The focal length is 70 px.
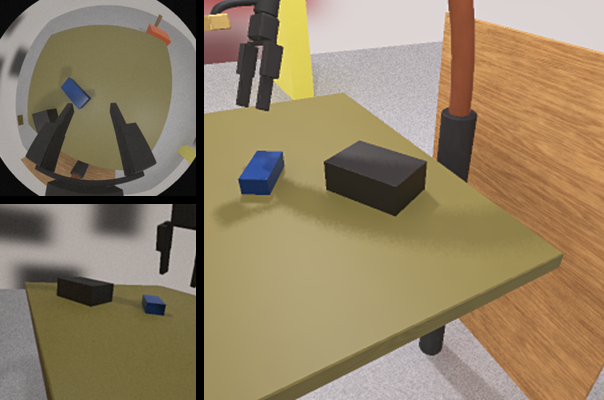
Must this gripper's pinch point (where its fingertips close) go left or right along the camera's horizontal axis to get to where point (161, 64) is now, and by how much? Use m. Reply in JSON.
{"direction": "right", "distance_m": 0.279}

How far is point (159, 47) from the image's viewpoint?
185mm

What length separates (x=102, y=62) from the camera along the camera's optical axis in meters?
0.235

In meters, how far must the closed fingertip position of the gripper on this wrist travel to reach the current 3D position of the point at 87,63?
0.188

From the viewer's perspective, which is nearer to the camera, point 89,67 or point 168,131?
point 89,67

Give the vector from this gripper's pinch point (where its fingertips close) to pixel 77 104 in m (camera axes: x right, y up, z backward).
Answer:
(-0.052, -0.001, -0.082)

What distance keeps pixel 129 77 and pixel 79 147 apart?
33.8 centimetres

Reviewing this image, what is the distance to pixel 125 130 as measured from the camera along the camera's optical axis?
0.066 metres

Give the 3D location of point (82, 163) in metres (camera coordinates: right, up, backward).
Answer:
(-0.103, -0.444, -0.323)

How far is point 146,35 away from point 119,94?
0.345m

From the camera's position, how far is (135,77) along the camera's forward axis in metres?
0.213

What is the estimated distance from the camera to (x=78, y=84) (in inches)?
9.83

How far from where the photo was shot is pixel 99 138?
233 mm

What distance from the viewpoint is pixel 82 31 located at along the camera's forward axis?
25.6 centimetres

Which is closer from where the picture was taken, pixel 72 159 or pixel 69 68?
pixel 69 68

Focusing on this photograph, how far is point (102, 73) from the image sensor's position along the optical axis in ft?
0.768

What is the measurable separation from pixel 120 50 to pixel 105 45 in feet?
0.209

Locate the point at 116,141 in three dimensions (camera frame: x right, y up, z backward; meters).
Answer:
(0.068, -0.160, -0.221)

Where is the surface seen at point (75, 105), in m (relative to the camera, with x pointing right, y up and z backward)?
(-0.070, -0.023, -0.217)

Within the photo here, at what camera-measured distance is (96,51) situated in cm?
24.0

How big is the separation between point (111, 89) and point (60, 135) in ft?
0.649

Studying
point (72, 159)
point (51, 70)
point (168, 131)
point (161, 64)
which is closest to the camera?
point (161, 64)

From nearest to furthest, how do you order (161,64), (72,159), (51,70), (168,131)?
(161,64) < (51,70) < (72,159) < (168,131)

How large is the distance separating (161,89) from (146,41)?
0.748 ft

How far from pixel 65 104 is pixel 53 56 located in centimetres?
26.7

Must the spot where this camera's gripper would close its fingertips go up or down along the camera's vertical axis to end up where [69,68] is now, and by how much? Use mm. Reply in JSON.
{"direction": "up", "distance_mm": 141}
